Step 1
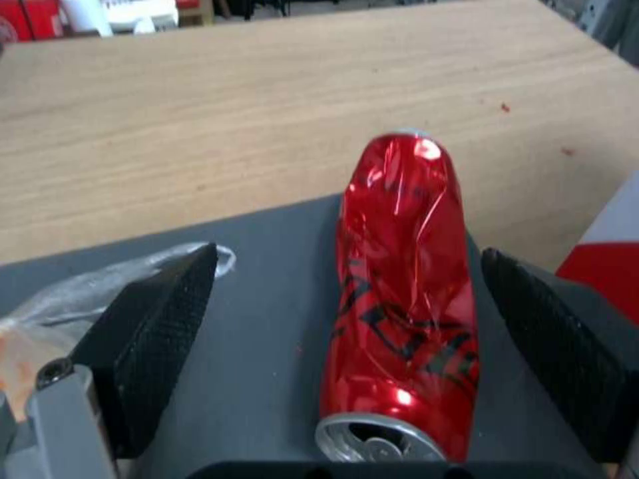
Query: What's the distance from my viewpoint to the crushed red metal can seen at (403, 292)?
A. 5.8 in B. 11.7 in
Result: A
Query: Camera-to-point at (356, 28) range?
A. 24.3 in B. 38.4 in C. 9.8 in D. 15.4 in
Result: D
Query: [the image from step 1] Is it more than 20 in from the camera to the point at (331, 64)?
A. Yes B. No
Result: B
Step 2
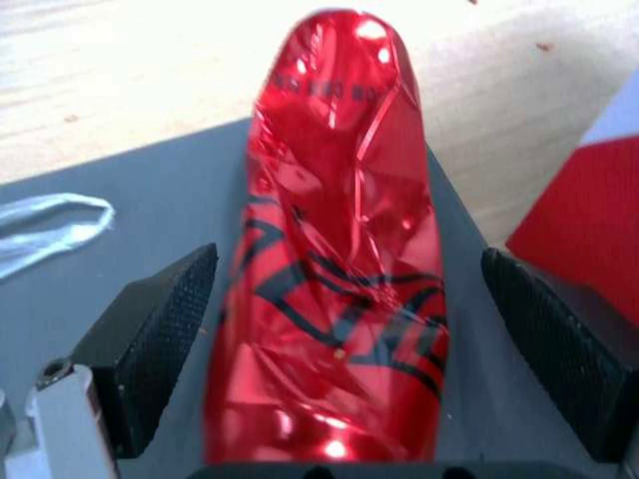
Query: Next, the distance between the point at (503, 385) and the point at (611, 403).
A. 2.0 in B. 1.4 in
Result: A
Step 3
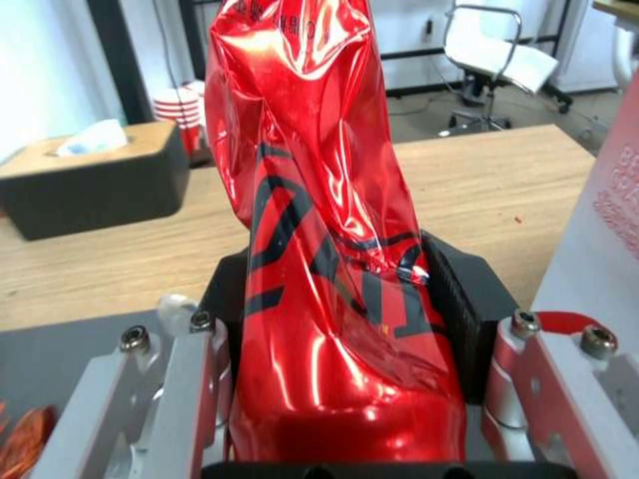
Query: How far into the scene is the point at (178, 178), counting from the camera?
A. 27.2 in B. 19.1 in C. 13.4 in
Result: B
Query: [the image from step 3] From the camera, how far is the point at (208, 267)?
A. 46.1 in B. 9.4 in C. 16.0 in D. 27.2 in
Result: C
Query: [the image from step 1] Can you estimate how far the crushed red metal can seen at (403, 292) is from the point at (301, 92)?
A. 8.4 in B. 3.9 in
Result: A
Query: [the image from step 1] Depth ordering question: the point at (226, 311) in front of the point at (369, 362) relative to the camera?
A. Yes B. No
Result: B
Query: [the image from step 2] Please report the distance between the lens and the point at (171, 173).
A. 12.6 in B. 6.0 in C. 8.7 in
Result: B
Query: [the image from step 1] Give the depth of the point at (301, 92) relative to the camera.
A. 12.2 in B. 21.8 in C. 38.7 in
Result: A
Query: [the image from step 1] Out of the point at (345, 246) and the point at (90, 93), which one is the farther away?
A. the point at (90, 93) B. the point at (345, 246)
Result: A
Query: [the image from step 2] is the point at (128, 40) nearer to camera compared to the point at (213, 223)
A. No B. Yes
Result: A
